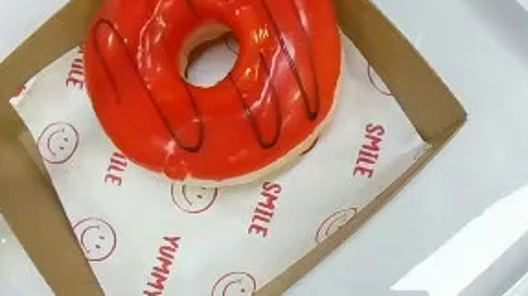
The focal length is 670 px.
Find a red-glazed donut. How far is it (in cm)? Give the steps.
Location: (227, 131)
Edge pixels: (87, 59), (341, 59)
Size in pixels = 341 − 87 = 254 px
Actual size ≈ 9.0 cm
Depth = focal length × actual size ÷ size in pixels = 670 × 9.0 ÷ 254 = 23.7 cm
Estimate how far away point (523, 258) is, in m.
0.222
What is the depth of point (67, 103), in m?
0.262
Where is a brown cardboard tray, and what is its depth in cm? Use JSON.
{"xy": [2, 148], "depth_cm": 25.1}
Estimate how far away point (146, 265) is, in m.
0.248
